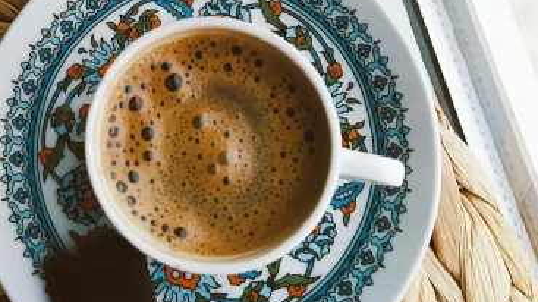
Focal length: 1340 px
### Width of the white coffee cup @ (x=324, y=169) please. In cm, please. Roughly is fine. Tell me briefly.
To grasp the white coffee cup @ (x=324, y=169), the gripper must open about 6 centimeters.

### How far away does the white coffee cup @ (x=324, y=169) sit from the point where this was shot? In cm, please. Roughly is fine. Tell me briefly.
From where the picture was taken, the white coffee cup @ (x=324, y=169) is about 34 centimeters away.

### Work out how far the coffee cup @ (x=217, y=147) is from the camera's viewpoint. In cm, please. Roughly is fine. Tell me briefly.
The estimated depth of the coffee cup @ (x=217, y=147) from the camera is 35 centimeters.

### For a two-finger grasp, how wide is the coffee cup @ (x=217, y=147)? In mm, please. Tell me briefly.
To fit around the coffee cup @ (x=217, y=147), the fingers should spread 65 millimeters.

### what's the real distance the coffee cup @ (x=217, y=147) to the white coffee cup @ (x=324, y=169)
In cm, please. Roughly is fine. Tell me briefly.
As the crow flies, the coffee cup @ (x=217, y=147) to the white coffee cup @ (x=324, y=169) is 3 centimeters.

